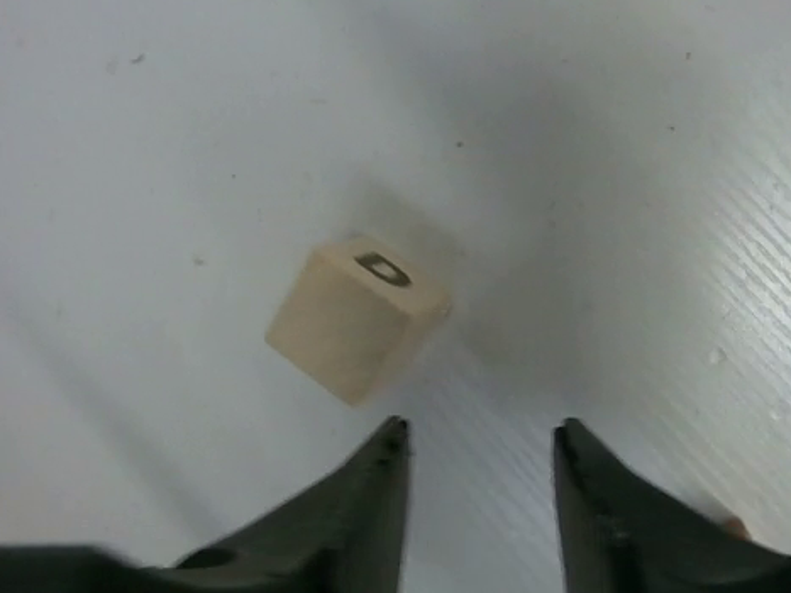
required jaw opening for the light tan cube near (358, 322) (inches) = 1.2
the light tan cube near (358, 322) camera distance (inches) = 6.1
